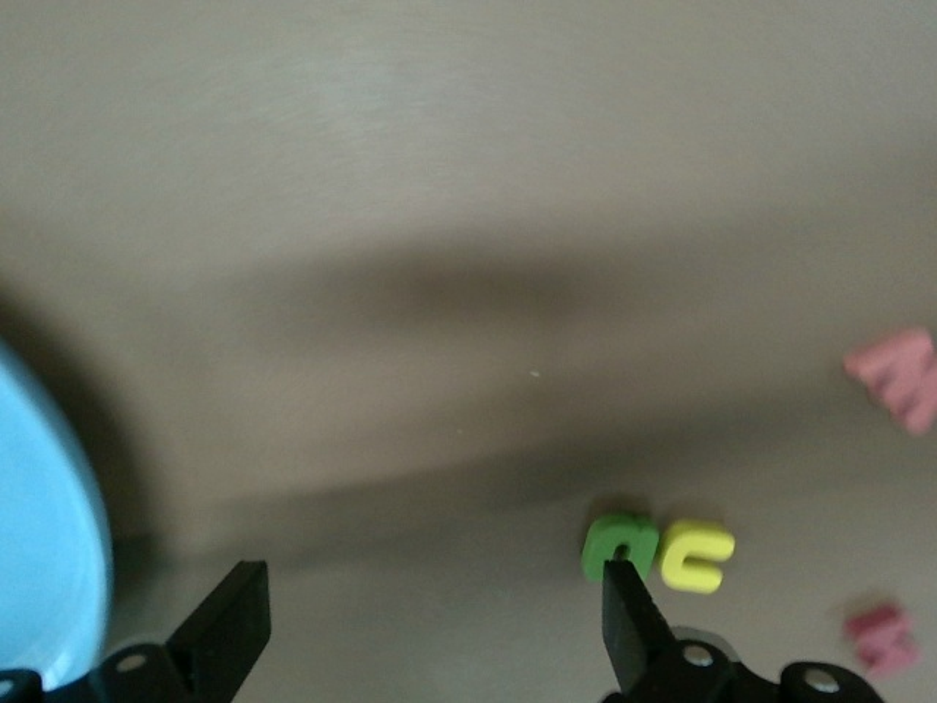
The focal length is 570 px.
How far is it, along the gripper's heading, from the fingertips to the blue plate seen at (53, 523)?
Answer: Estimated 1.1 cm.
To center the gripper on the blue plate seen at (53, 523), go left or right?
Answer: Easy: left.
